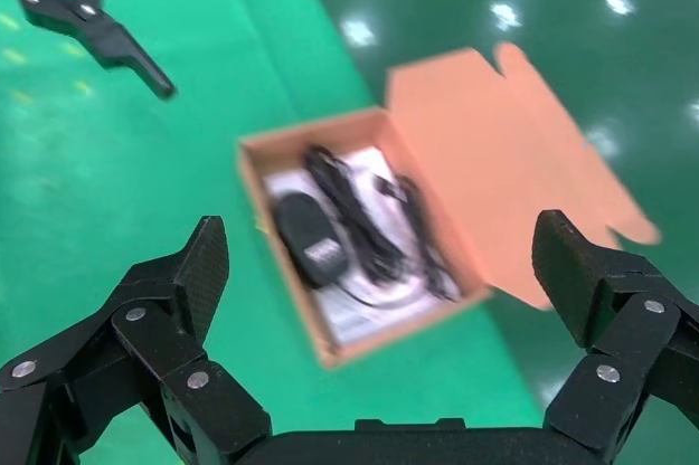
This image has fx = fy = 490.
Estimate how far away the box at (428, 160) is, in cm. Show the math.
True size ~ 28.1 cm
Endpoints: (390, 73), (488, 295)
Apparent size = sqrt((488 - 390)**2 + (295 - 73)**2) = 243 px
Depth = focal length * true size / apparent size = 490 * 28.1 / 243 = 56.7 cm
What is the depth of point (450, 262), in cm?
53.7
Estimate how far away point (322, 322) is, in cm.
48.1
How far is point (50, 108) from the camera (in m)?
0.526
